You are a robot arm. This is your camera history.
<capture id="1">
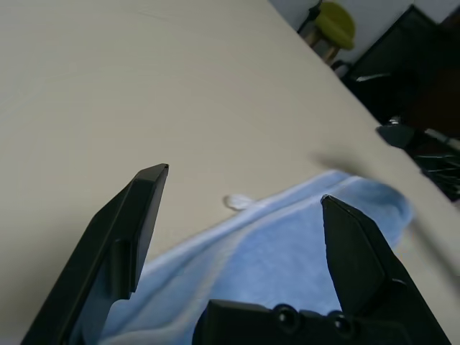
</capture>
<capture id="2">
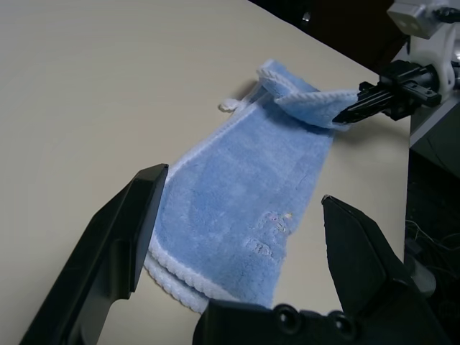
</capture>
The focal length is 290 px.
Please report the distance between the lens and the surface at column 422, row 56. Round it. Roughly 13 inches.
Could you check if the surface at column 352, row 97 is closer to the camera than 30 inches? Yes.
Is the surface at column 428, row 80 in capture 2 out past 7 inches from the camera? Yes.
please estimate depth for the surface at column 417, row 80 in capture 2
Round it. Roughly 13 inches.
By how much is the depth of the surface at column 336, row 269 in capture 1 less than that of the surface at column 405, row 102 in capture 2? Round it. 9 inches.
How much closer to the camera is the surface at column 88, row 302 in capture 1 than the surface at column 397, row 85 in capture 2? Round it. 10 inches.
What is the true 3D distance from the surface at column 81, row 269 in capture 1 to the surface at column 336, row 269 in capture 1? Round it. Roughly 3 inches.
